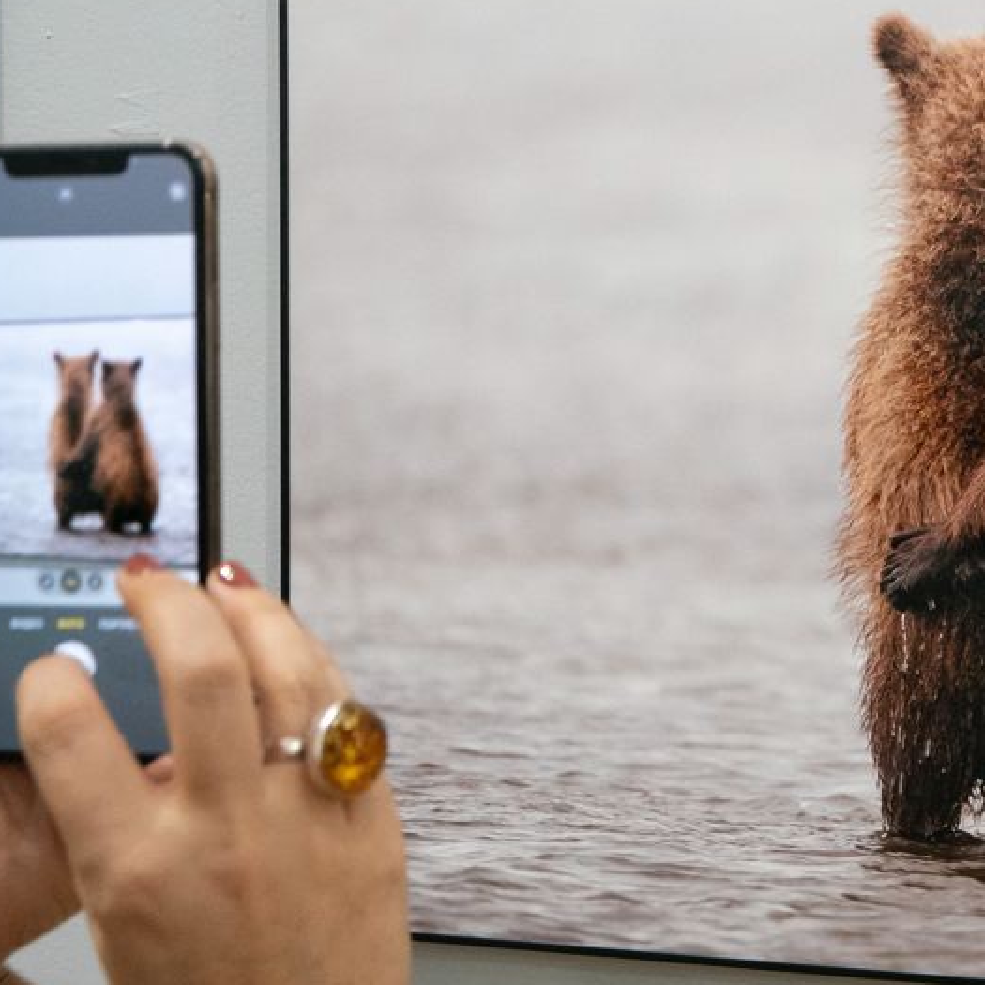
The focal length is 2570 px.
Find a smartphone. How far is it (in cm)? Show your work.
Pixel: (70, 417)
Opposite edges: (12, 753), (89, 149)
Span in pixels = sqrt((89 - 12)^2 + (753 - 149)^2) = 609 px
Actual span ≈ 14.8 cm
Distance from the camera = focal length * actual span / span in pixels = 2570 * 14.8 / 609 = 62.5 cm
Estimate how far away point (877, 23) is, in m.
0.89
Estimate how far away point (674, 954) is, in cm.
91.9
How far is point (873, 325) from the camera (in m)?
0.90
